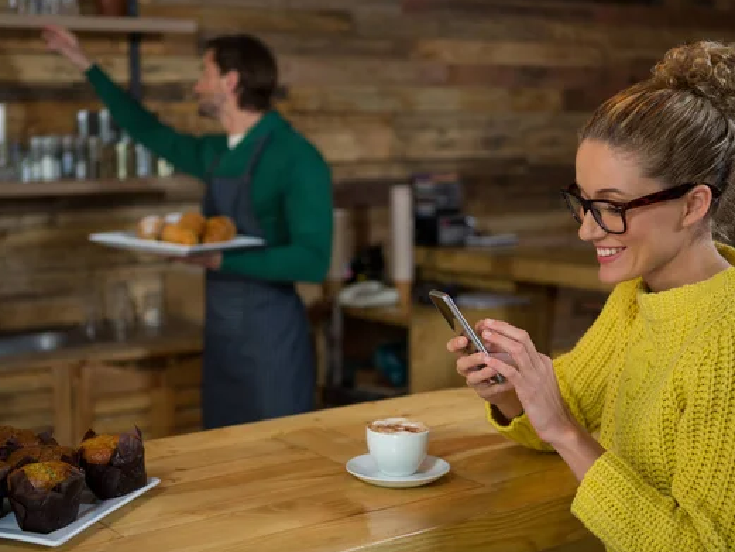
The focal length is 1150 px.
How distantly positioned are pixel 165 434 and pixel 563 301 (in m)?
2.37

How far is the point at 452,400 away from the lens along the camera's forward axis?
8.29 feet

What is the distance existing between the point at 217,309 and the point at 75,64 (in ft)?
3.30

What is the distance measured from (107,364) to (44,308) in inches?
23.6

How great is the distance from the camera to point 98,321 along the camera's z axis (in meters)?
4.39

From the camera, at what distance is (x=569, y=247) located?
5.22m

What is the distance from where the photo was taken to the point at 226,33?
4592 millimetres

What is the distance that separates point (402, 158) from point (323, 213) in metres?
1.49

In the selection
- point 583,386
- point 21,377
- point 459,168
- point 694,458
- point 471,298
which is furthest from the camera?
point 459,168

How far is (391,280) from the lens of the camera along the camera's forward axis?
4.93 metres

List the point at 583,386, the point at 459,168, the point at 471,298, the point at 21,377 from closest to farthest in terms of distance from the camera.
1. the point at 583,386
2. the point at 21,377
3. the point at 471,298
4. the point at 459,168

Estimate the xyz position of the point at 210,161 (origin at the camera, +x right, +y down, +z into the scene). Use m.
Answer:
(-0.56, -0.41, 4.11)

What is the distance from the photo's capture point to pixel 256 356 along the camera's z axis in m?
3.80

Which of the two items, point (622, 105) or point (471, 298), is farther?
point (471, 298)

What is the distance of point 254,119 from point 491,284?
151cm

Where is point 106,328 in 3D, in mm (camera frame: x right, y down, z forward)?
(-981, 196, 4340)

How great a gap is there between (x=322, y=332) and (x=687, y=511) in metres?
3.18

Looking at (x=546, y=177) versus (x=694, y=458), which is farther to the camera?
(x=546, y=177)

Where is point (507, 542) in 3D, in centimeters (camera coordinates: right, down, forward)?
(22, 43, 185)

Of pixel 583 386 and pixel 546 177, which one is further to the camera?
pixel 546 177

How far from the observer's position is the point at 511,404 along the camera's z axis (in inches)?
83.6

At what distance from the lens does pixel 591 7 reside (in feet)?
18.5

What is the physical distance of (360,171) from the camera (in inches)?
198
